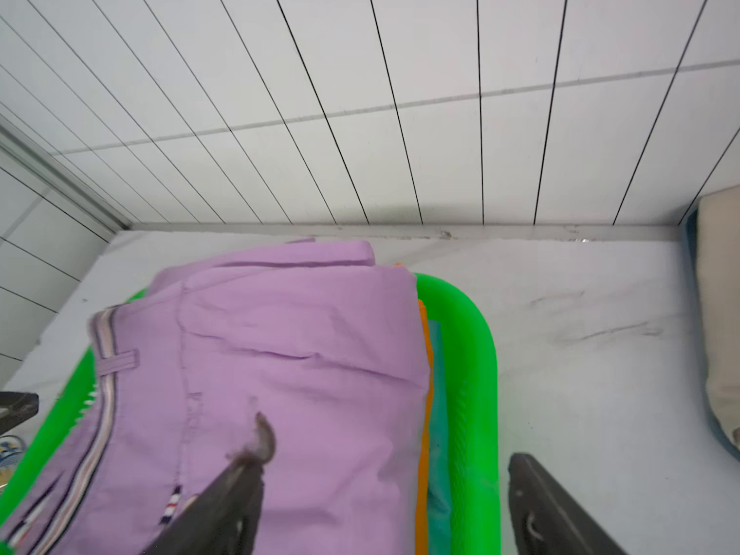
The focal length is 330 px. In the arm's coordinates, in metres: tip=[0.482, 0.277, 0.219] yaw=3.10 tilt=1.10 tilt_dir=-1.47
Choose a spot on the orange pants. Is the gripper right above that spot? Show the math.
Orange pants: pixel (423, 447)
Where the gripper would land: (449, 506)
Offset right in the image: about -0.009 m
Offset up in the image: about 0.027 m
Image right, in the arm's axes = (cos(yaw), sin(yaw)) = (cos(3.10), sin(3.10)) = (-0.999, 0.042)
Image up, in the arm's axes = (-sin(yaw), cos(yaw)) = (-0.042, -0.999)
Move = offset right * image right + offset up * image up = -0.009 * (-0.999, 0.042) + 0.027 * (-0.042, -0.999) = (0.008, -0.027) m
Target = tip + move = (0.482, 0.277) + (0.008, -0.027) = (0.490, 0.250) m
Length of the move = sqrt(0.008^2 + (-0.027)^2) = 0.028 m
Lined up (within 0.02 m)? 0.028 >= 0.02, so no
